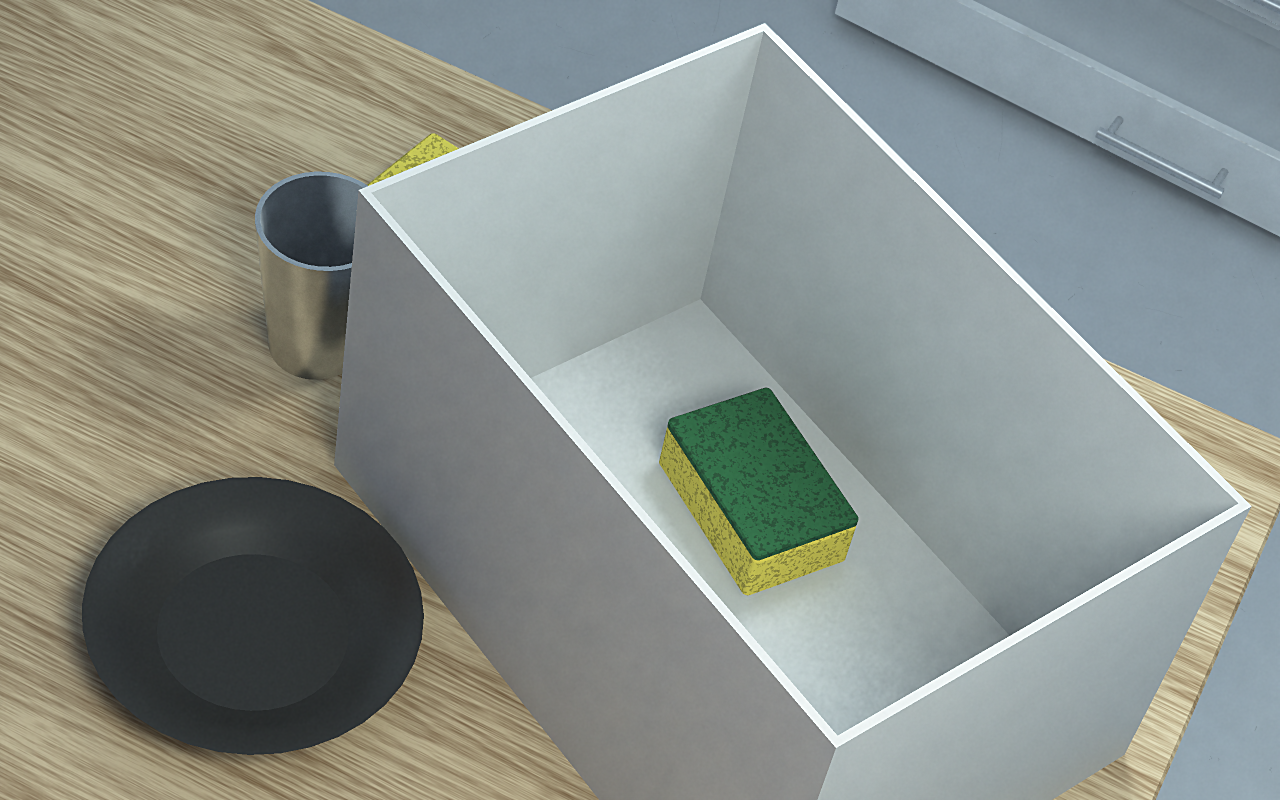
[INFO] the spot at 1191,658 observed depth: 151 centimetres
[INFO] the cup near 301,291 camera depth: 148 centimetres
[INFO] the plate near 252,615 observed depth: 143 centimetres
[INFO] camera range to the spot at 757,407: 153 centimetres
[INFO] the sponge near 757,490 range from camera: 149 centimetres
[INFO] the spot at 367,404 distance from viewpoint: 144 centimetres
